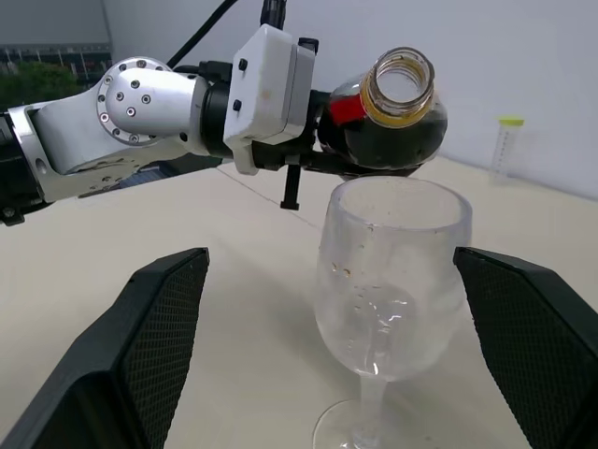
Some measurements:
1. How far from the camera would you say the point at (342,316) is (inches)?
6.3
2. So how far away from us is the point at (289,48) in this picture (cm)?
16.2
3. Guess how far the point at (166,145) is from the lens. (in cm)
23.4
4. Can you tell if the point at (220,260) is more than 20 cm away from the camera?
yep
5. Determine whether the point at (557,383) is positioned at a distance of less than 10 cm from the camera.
yep
